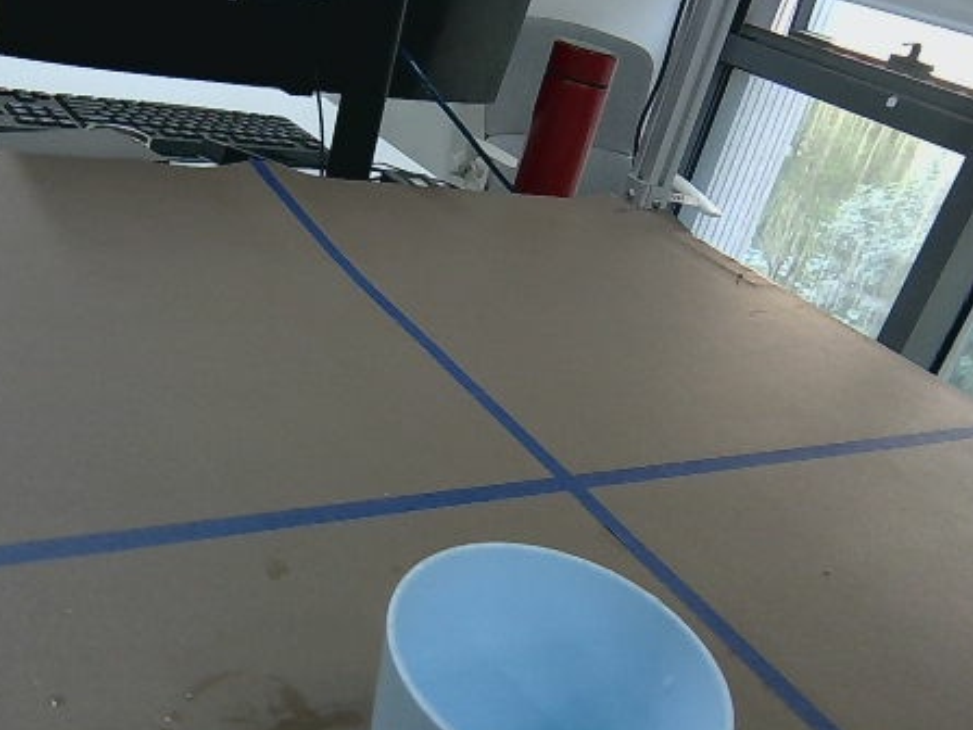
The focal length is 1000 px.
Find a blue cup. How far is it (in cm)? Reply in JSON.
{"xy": [554, 718], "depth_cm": 25.6}
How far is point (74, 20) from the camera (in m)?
0.740
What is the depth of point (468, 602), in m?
0.244
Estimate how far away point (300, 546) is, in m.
0.365
